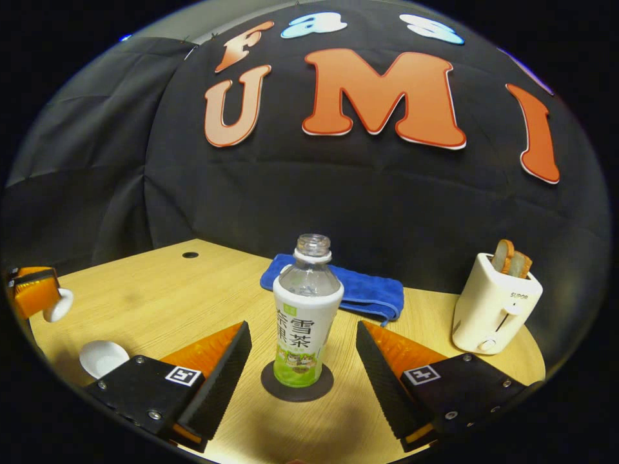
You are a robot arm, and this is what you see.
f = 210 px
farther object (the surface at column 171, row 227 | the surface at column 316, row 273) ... The surface at column 171, row 227.
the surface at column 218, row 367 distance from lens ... 7.6 cm.
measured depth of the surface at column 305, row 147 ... 45.2 cm.
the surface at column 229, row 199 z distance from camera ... 59.9 cm.
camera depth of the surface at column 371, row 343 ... 10.9 cm.
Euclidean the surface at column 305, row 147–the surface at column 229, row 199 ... 30.1 cm.
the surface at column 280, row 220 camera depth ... 54.1 cm.
